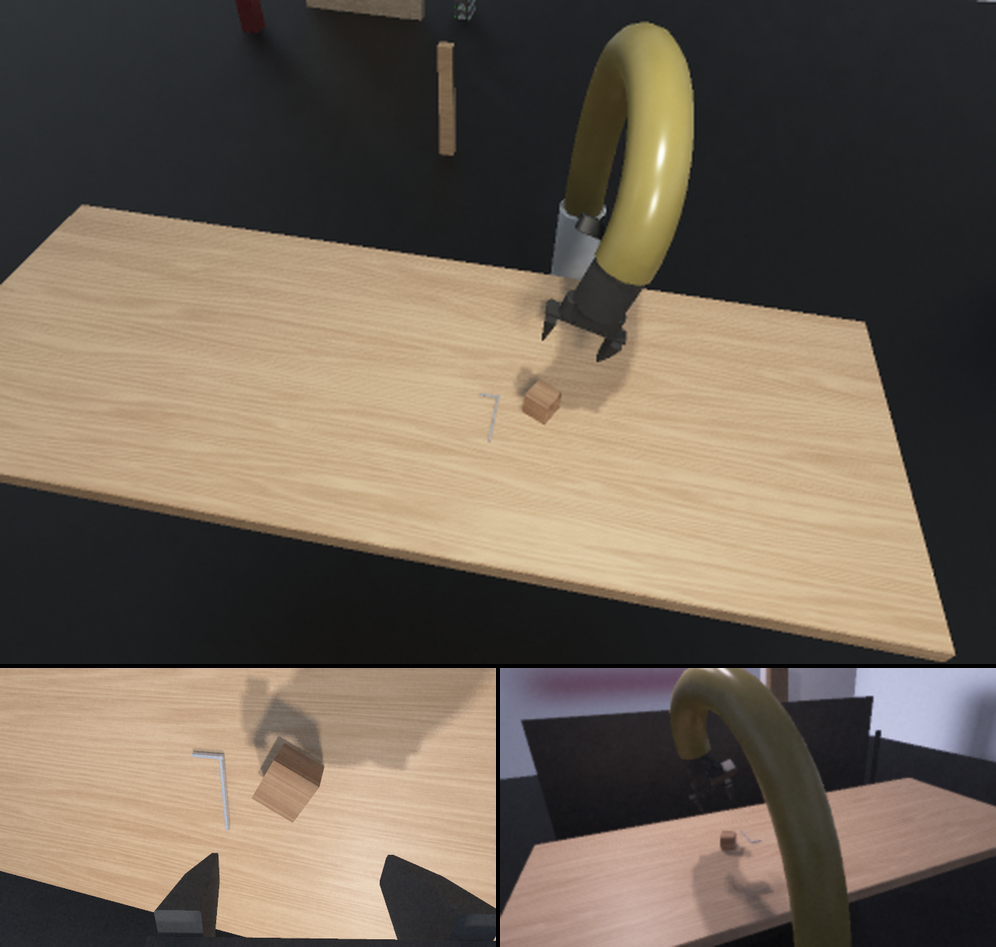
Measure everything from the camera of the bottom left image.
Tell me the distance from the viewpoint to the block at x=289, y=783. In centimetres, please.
approx. 22.7 cm
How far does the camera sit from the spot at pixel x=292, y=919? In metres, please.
approx. 0.361 m
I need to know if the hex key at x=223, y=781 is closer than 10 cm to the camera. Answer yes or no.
no
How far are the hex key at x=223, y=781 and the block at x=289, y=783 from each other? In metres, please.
approx. 0.081 m
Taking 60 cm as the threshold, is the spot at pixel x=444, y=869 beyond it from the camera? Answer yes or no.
no
